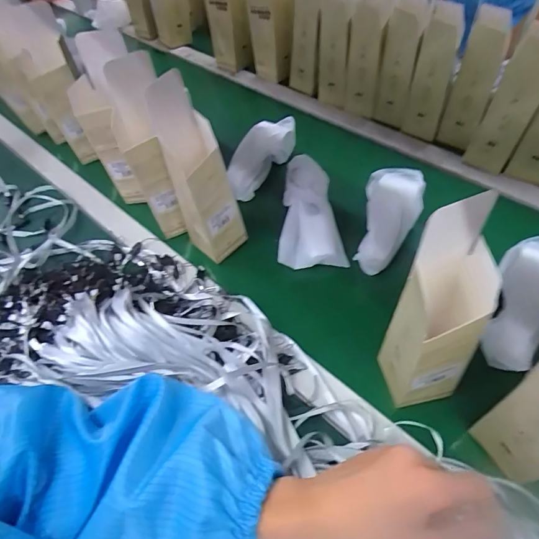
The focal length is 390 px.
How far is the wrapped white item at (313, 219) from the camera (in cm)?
55.4
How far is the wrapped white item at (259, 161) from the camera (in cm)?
65.1
